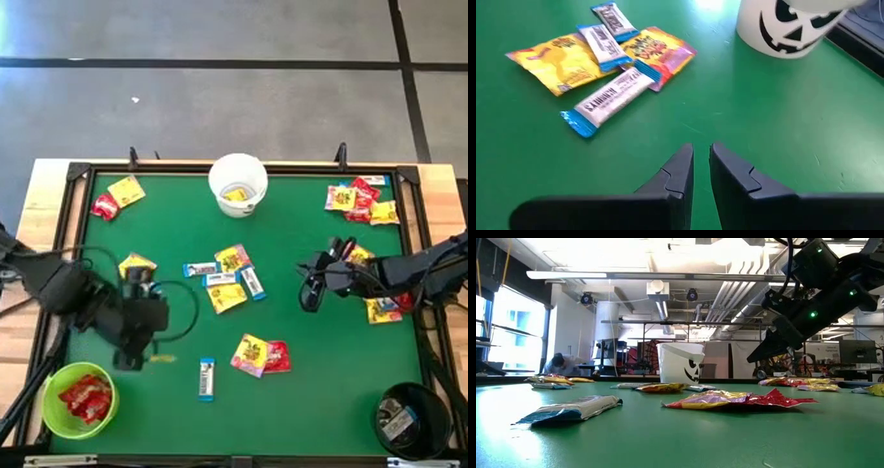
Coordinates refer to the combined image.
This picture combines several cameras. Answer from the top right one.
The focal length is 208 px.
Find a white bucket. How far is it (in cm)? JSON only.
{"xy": [787, 29], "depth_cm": 23.2}
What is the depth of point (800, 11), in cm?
21.2
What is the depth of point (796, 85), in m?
0.24
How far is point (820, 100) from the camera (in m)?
0.23
